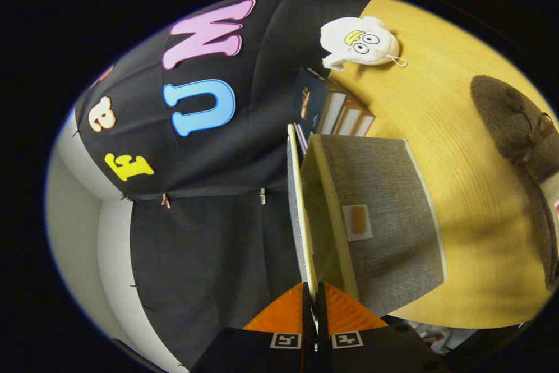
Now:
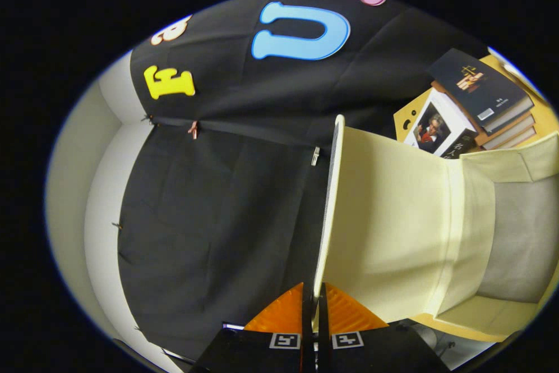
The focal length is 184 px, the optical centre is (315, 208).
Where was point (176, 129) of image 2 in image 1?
[152, 202]
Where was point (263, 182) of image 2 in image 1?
[230, 227]
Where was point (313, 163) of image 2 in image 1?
[263, 202]
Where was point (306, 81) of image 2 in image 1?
[226, 143]
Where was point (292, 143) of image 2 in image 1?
[241, 191]
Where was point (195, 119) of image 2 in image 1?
[163, 192]
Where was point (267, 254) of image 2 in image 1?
[252, 282]
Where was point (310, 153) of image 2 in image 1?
[258, 195]
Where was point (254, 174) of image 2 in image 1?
[221, 223]
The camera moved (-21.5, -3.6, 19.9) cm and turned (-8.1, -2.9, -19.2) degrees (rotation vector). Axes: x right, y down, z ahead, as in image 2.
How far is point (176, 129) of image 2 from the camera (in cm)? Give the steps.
In image 1: (152, 202)
Lens distortion: too large to triangulate
Depth: about 83.8 cm
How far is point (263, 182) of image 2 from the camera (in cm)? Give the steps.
In image 1: (230, 227)
Lens distortion: too large to triangulate
Depth: about 92.4 cm
